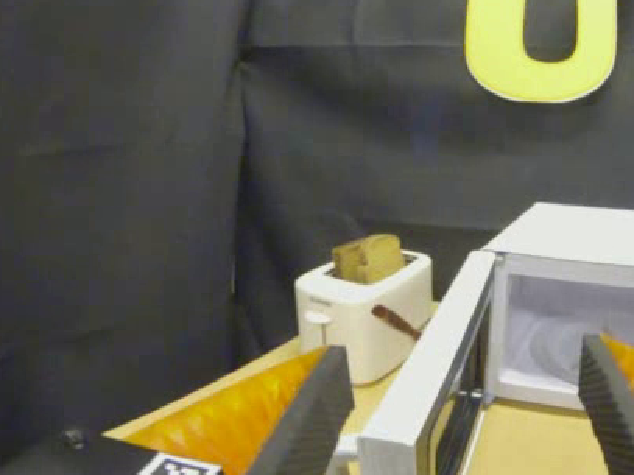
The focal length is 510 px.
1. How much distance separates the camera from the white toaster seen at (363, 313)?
The depth is 26.7 inches.
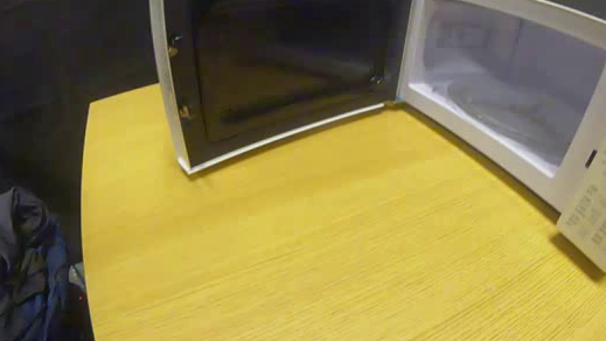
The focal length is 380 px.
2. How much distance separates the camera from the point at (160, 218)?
The depth is 15.7 inches.
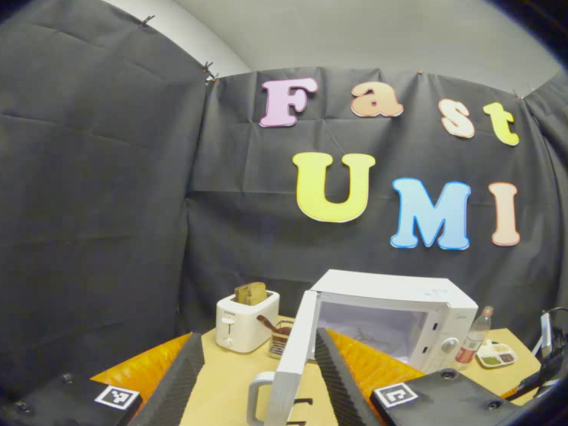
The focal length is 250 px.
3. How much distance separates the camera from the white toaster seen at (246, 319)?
The depth is 24.0 inches.
